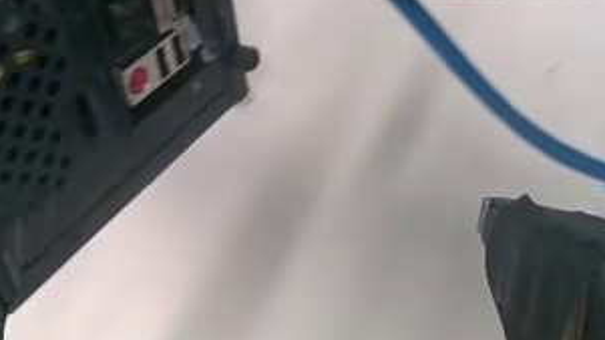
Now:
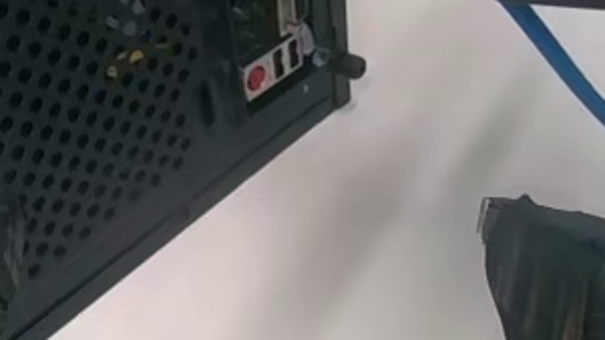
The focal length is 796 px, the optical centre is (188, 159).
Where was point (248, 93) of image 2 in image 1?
[130, 98]
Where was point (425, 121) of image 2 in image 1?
[327, 110]
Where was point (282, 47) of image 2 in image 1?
[164, 44]
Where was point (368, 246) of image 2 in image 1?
[274, 253]
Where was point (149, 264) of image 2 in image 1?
[41, 294]
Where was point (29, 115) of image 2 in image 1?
out of view
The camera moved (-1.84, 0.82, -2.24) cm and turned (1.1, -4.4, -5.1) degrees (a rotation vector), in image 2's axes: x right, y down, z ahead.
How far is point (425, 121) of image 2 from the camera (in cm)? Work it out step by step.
Same point in image 1: (327, 110)
Lens distortion: small
With the camera's turn undone = (327, 110) rotated by (-1.1, 4.4, 5.1) degrees = (394, 140)
Disparity in x = 394 - 425 = -31 px
Pixels from centre = 394 - 188 = 206 px
Depth = (focal length · move right - pixels from centre · move ahead) / disparity = (796 · (-1.84) - 206 · (-2.24)) / (-31) = (-1464.64 - (-461.44)) / (-31) = -1003.2 / (-31) = 32.4 cm
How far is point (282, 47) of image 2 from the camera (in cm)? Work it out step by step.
Same point in image 1: (164, 44)
Lens distortion: small
With the camera's turn undone = (164, 44) rotated by (-1.1, 4.4, 5.1) degrees = (235, 60)
Disparity in x = 235 - 282 = -47 px
Pixels from centre = 235 - 188 = 47 px
Depth = (focal length · move right - pixels from centre · move ahead) / disparity = (796 · (-1.84) - 47 · (-2.24)) / (-47) = (-1464.64 - (-105.28)) / (-47) = -1359.36 / (-47) = 28.9 cm
